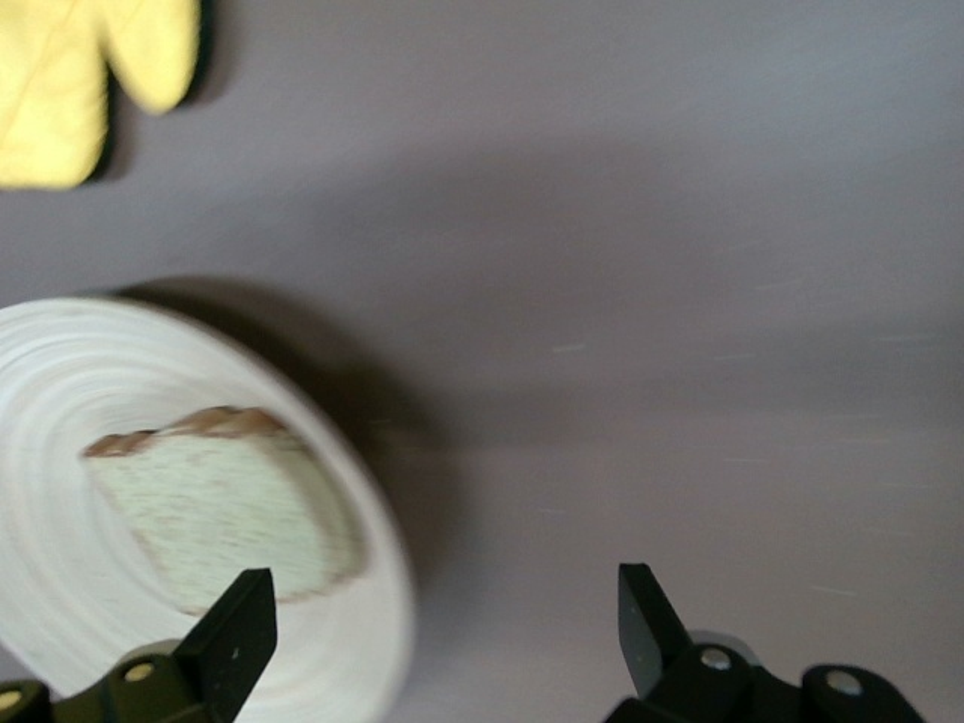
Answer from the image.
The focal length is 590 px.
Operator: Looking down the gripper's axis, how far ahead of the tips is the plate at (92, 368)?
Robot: 14.1 cm
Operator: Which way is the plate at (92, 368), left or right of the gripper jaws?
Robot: left
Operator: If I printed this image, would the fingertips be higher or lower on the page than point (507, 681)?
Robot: higher
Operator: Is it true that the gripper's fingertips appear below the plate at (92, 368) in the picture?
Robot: yes
